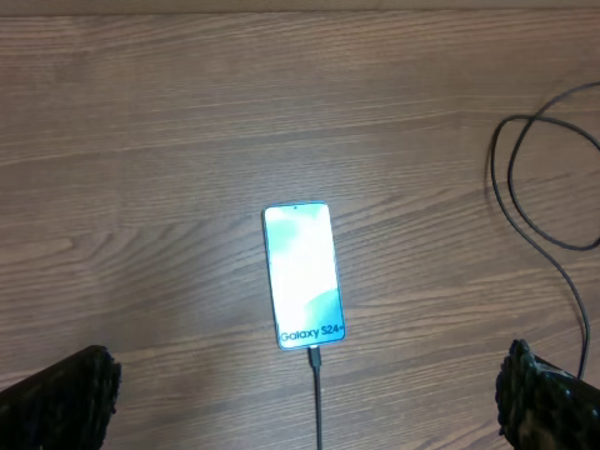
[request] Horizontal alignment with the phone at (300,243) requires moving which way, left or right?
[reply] left
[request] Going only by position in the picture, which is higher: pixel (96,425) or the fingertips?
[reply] the fingertips
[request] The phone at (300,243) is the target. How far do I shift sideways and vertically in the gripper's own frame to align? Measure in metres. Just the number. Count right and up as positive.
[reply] (-0.015, -0.147)
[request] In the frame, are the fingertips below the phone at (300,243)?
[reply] yes
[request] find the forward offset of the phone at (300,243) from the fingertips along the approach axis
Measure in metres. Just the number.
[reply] 0.333
